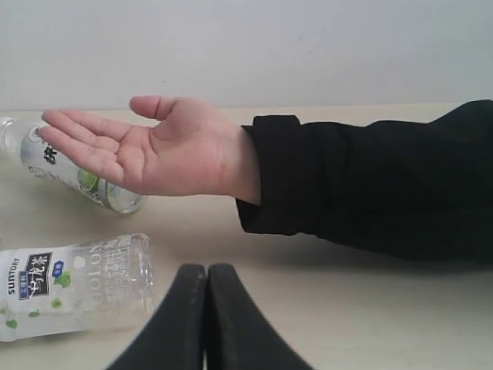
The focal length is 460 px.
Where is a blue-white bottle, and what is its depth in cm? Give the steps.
Pixel: (17, 286)
Endpoints: (20, 249), (32, 336)
Apparent span = √((32 - 20)² + (336 - 249)²) = 88 px
Physical span ≈ 6.0 cm
Distance = focal length · physical span / apparent span = 460 · 6.0 / 88 = 31.4 cm
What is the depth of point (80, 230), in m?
0.46
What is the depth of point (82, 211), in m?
0.48
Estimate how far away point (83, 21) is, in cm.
64.1
